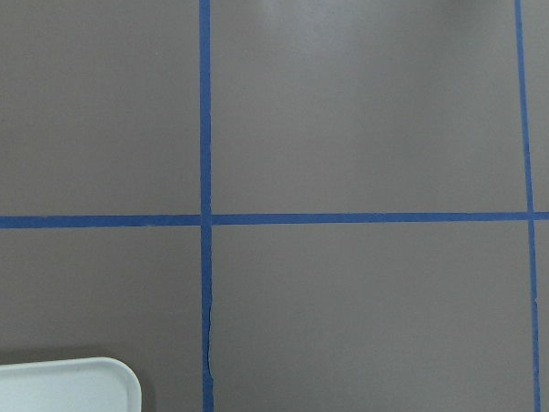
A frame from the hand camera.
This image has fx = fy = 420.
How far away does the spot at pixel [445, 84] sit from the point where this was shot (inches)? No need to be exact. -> 19 in.
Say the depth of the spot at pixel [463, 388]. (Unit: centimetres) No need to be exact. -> 47 cm.
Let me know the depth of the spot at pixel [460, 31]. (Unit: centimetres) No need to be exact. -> 50 cm.
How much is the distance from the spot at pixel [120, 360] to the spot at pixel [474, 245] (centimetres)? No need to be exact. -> 39 cm.
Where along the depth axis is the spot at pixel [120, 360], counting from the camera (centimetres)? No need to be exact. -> 36 cm.
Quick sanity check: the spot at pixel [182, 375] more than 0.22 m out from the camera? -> Yep.
